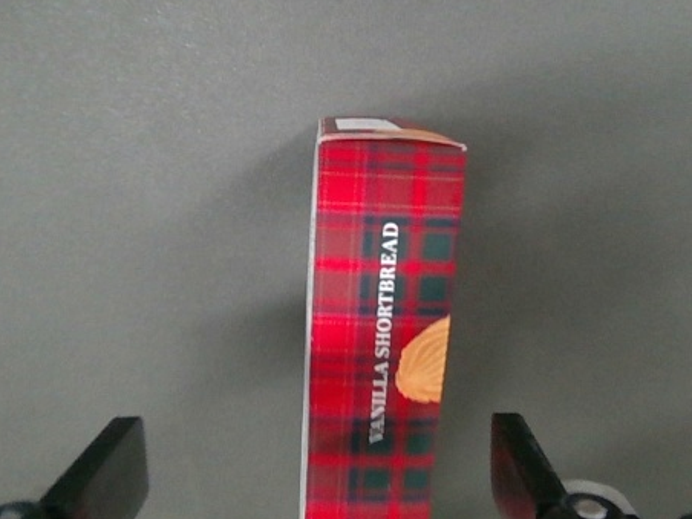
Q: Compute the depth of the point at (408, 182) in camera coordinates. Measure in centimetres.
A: 15.8
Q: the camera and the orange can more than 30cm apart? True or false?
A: not in view
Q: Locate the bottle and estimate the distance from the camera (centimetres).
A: not found
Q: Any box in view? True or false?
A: true
